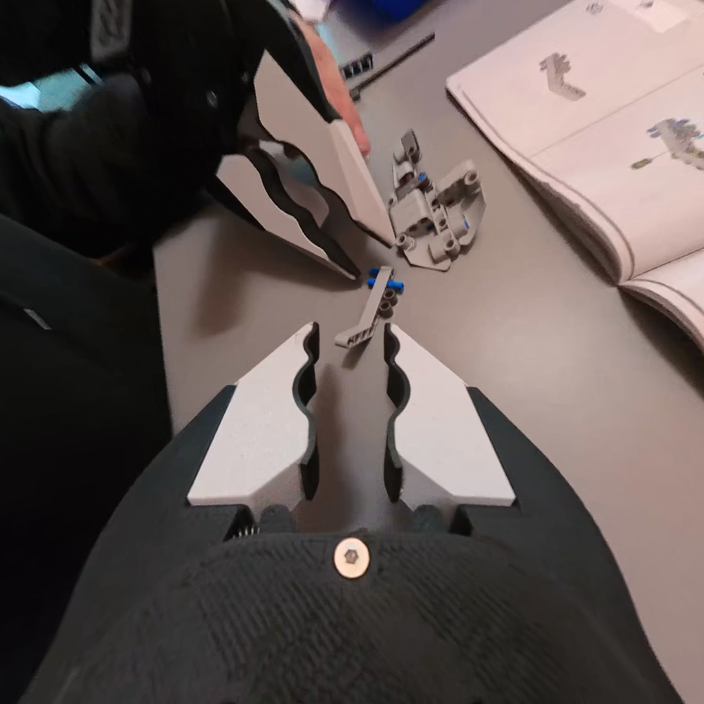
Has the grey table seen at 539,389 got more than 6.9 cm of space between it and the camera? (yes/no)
Yes
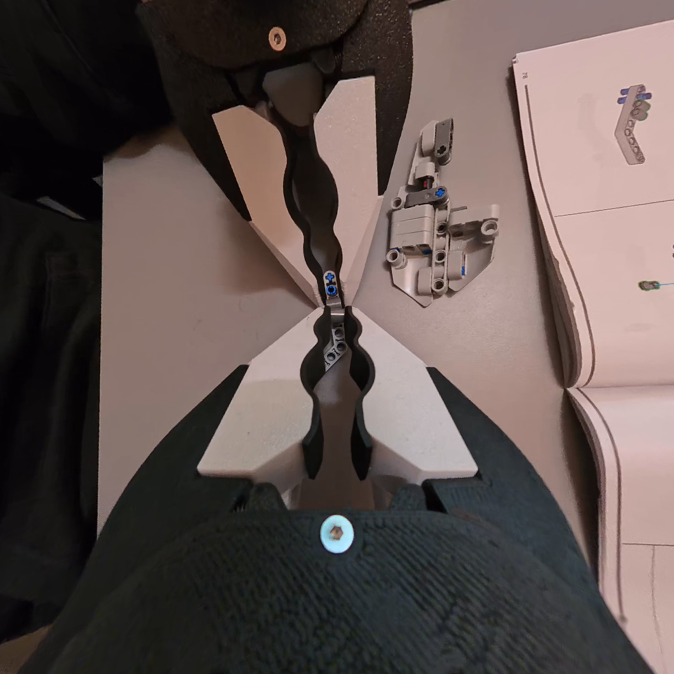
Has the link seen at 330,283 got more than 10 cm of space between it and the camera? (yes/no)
Yes
